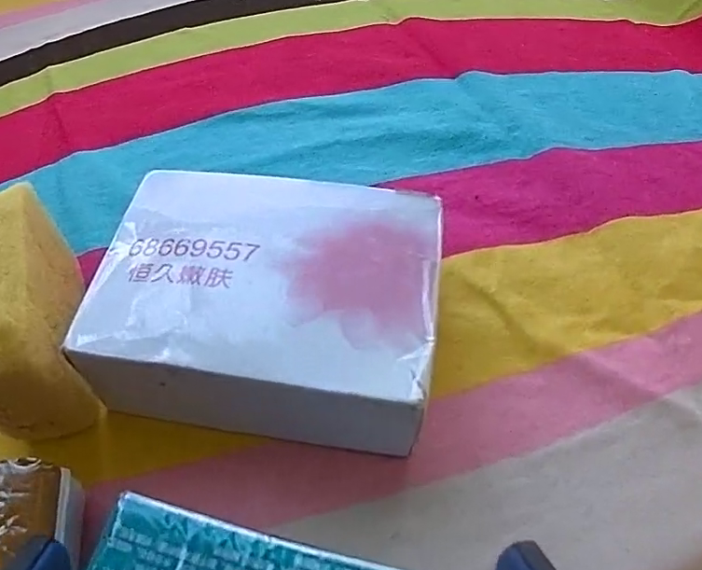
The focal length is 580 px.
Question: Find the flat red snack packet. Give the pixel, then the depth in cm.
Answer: There isn't a flat red snack packet in this view.

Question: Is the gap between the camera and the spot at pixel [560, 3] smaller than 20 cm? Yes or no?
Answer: No.

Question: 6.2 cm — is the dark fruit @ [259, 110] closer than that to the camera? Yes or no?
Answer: The camera can't see the dark fruit from here.

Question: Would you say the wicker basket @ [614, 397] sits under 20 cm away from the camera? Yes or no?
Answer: I can't answer that: there isn't a wicker basket in the photo.

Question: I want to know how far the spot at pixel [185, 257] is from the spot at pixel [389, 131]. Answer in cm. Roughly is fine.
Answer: 12 cm.

